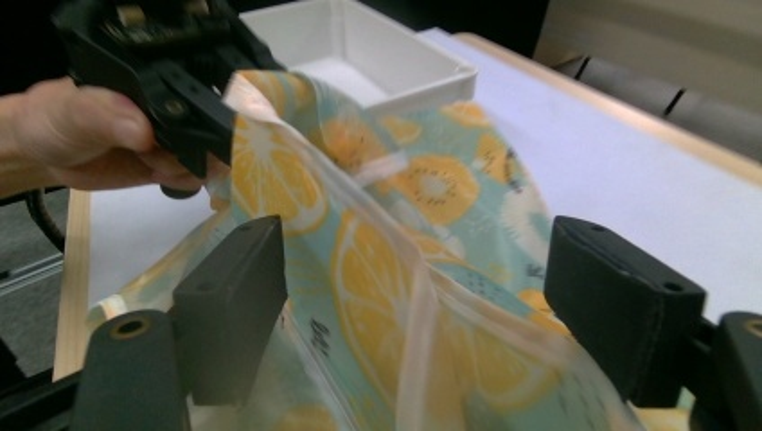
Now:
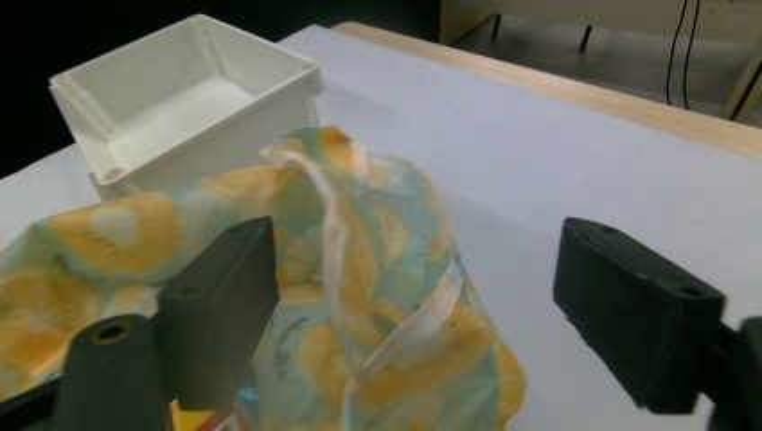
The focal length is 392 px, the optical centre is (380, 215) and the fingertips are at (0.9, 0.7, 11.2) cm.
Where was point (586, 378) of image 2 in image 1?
out of view
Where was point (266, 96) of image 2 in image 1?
[419, 92]
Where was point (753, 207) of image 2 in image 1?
out of view
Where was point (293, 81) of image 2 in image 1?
[451, 82]
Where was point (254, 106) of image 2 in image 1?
[400, 100]
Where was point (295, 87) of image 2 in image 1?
[449, 88]
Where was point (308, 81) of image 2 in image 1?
[463, 85]
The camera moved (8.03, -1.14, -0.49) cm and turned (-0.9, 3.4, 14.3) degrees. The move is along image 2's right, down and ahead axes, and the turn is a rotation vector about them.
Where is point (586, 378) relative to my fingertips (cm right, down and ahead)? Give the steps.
Same point in image 1: out of view, so can't triangulate
Estimated depth ≈ 20.3 cm
Right of the camera = (x - centre x) × depth / focal length = (586 - 380) × 20.3 / 392 = 10.7 cm
Down from the camera = (y - centre y) × depth / focal length = (378 - 215) × 20.3 / 392 = 8.4 cm
Offset = (right, down, depth) - fingertips = (10.7, 8.4, 20.3) - (0.9, 0.7, 11.2) = (9.8, 7.7, 9.1) cm
Would closing now pinch that exact spot? no
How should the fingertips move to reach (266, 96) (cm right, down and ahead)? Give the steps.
Same point in image 1: (419, 92)
Lens distortion: small
With the camera's turn undone = (419, 92) rotated by (0.9, -3.4, -14.3) degrees = (364, 83)
Disparity in x = 364 - 266 = 98 px
Pixels from centre = 364 - 380 = -16 px
Depth = (focal length × move right - pixels from centre × move ahead) / disparity = (392 × 8.03 - (-16) × (-0.49)) / 98 = (3147.76 - 7.84) / 98 = 3139.92 / 98 = 32.0 cm
Right of the camera = (x - centre x) × depth / focal length = (266 - 380) × 32.0 / 392 = -9.3 cm
Down from the camera = (y - centre y) × depth / focal length = (96 - 215) × 32.0 / 392 = -9.7 cm
Offset = (right, down, depth) - fingertips = (-9.3, -9.7, 32.0) - (0.9, 0.7, 11.2) = (-10.2, -10.4, 20.8) cm
Would closing now pinch that exact spot? no
